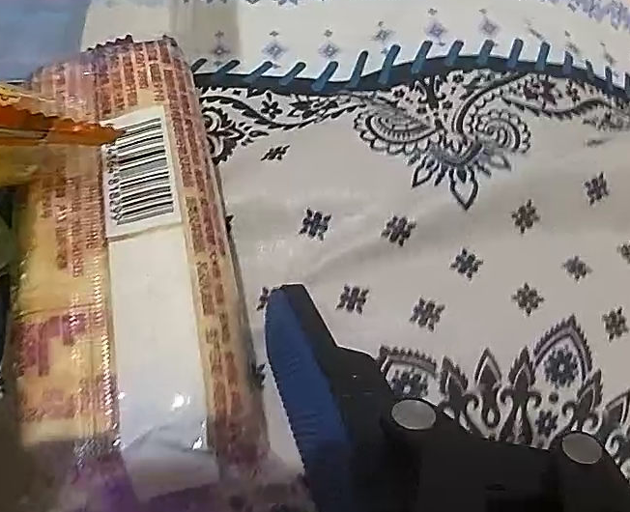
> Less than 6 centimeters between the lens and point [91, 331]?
no
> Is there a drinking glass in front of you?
No, there isn't.
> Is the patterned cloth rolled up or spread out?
Spread out.
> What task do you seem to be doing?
I seem to be reaching toward or handling packaged items on a patterned cloth.
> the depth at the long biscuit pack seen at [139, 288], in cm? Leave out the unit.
10
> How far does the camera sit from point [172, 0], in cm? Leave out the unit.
14
